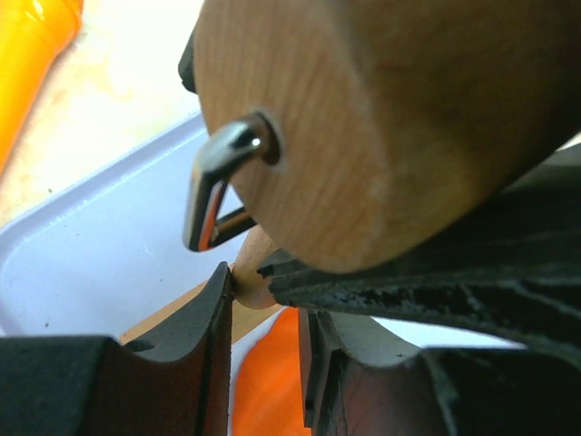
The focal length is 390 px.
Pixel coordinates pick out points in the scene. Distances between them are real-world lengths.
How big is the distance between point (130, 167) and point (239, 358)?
13.3 cm

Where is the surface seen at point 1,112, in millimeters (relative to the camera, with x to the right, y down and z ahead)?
(-158, -58, 205)

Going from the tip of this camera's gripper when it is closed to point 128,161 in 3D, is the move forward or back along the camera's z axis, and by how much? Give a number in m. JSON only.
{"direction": "forward", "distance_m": 0.088}

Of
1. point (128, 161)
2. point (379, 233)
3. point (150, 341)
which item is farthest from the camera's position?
point (128, 161)

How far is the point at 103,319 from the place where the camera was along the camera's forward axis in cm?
20.4

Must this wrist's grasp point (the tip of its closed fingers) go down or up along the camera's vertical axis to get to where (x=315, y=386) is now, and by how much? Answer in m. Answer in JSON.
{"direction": "down", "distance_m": 0.021}

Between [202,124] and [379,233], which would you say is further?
[202,124]

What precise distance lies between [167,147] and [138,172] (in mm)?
25

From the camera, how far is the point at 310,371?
0.100m

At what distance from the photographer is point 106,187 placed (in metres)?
0.232

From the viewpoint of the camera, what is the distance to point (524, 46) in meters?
0.040

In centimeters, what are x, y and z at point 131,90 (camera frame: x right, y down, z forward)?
(-11.0, -8.8, 26.4)

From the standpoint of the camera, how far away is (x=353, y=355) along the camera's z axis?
6.9 centimetres

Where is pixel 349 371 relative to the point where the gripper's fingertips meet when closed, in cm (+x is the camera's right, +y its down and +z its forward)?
(1.6, 0.4, -8.9)

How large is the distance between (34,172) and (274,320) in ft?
0.548

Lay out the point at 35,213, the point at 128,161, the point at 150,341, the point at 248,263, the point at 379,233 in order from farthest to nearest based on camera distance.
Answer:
1. the point at 128,161
2. the point at 35,213
3. the point at 248,263
4. the point at 150,341
5. the point at 379,233

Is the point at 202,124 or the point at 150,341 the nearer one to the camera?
the point at 150,341

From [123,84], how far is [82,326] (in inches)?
6.41

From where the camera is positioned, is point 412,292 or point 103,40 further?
point 103,40

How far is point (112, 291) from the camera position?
211mm

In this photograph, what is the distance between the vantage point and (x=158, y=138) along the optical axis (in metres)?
0.246

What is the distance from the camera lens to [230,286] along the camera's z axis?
4.86 inches

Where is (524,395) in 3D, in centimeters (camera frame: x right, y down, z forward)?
(1.9, 1.4, 3.2)

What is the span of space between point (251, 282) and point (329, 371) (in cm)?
4.5

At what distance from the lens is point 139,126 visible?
0.837 feet

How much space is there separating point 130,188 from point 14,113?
75 mm

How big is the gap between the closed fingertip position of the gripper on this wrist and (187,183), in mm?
120
